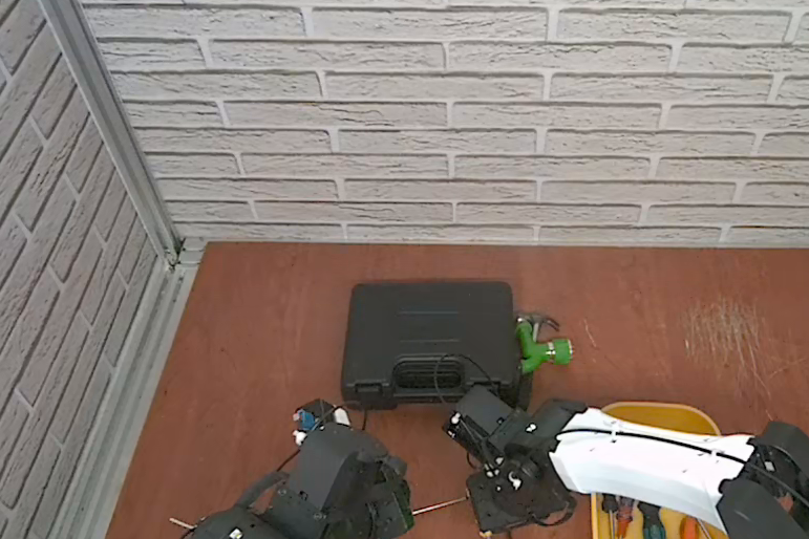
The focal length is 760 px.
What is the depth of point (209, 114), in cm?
108.1
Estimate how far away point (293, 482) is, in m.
0.592
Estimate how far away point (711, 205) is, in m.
1.204
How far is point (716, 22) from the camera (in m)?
0.976
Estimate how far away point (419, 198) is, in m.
1.199
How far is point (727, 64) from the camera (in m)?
1.023
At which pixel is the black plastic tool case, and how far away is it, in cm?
(411, 345), 102.3 cm
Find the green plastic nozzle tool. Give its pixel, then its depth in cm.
(558, 352), 106.3 cm
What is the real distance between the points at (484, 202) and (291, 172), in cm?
30.1
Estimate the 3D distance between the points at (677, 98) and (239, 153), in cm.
64.5
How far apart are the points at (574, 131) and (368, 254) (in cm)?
37.8
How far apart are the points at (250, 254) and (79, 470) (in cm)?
40.4
